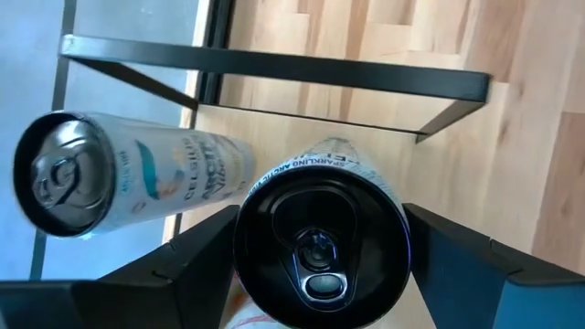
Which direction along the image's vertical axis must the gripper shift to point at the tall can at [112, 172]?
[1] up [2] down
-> 1
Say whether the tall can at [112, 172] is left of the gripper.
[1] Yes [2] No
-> 1
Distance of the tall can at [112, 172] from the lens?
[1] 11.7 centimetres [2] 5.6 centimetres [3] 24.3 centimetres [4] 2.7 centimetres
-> 1
